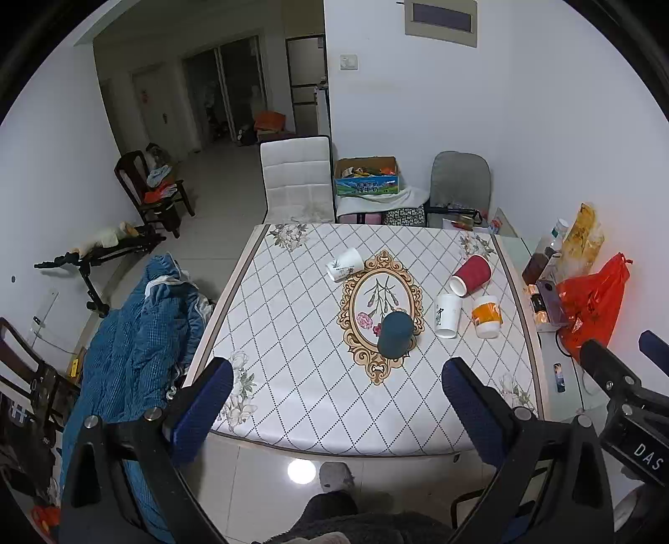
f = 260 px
Give a pixel on a diamond-pattern cloth, and its distance along the optical axis in metres. Answer "NOT_FOUND" if you can't see it.
(292, 334), 0.604 metres

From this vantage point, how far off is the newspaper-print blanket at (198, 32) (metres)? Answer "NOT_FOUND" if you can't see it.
NOT_FOUND

is there a dark teal cup here
yes

Which is at less depth: the spot at pixel (425, 283) or the blue quilt? Answer "NOT_FOUND" if you can't see it.
spot at pixel (425, 283)

Which one is farther, camera-wise: the spot at pixel (201, 191) or the spot at pixel (383, 226)?
spot at pixel (201, 191)

Point to a grey chair, then give the depth in metres. Answer "NOT_FOUND" if you can't see it.
(459, 184), 1.326 metres

The spot at pixel (511, 267) to the spot at pixel (288, 160), how far (metres)?
1.234

